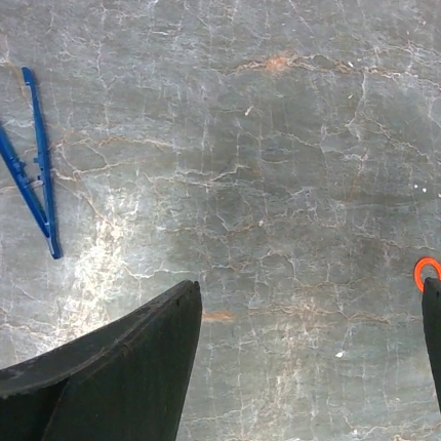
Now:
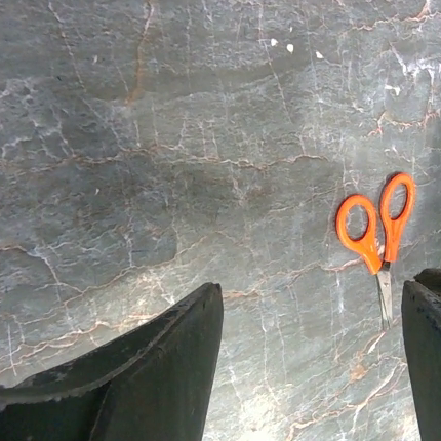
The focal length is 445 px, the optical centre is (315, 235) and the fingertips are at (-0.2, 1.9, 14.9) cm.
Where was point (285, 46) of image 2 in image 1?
[421, 189]
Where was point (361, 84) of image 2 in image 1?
out of view
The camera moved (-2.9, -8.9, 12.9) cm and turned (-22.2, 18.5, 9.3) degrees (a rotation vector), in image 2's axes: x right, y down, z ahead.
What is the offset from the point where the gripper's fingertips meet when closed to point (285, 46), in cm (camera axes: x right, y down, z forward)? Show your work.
Match in image 1: (421, 189)
Lens distortion: small
Corrected for the turn = (421, 189) rotated by (22.2, -18.5, -9.3) degrees = (253, -7)
Parallax in y = -7 - 46 = -53 px
Pixels from centre = -7 - 235 = -242 px
Depth = (focal length * move down - pixels from centre * move ahead) / parallax = (445 * (-8.9) - (-242) * 12.9) / (-53) = (-3960.5 - (-3121.8)) / (-53) = -838.7 / (-53) = 15.8 cm
Right of the camera = (x - centre x) * depth / focal length = (285 - 315) * 15.8 / 445 = -1.1 cm
Down from the camera = (y - centre y) * depth / focal length = (46 - 235) * 15.8 / 445 = -6.7 cm
From the fingertips = (right, down, depth) - fingertips = (-1.1, -6.7, 15.8) - (-0.2, 1.9, 14.9) = (-0.9, -8.6, 0.9) cm
Between the fingers? no
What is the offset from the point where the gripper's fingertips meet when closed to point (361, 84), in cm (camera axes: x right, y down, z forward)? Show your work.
Match in image 1: out of view, so can't triangulate
Estimated depth ≈ 18.9 cm
Right of the camera = (x - centre x) * depth / focal length = (361 - 315) * 18.9 / 445 = 2.0 cm
Down from the camera = (y - centre y) * depth / focal length = (84 - 235) * 18.9 / 445 = -6.4 cm
From the fingertips = (right, down, depth) - fingertips = (2.0, -6.4, 18.9) - (-0.2, 1.9, 14.9) = (2.2, -8.3, 4.0) cm
Between the fingers? no
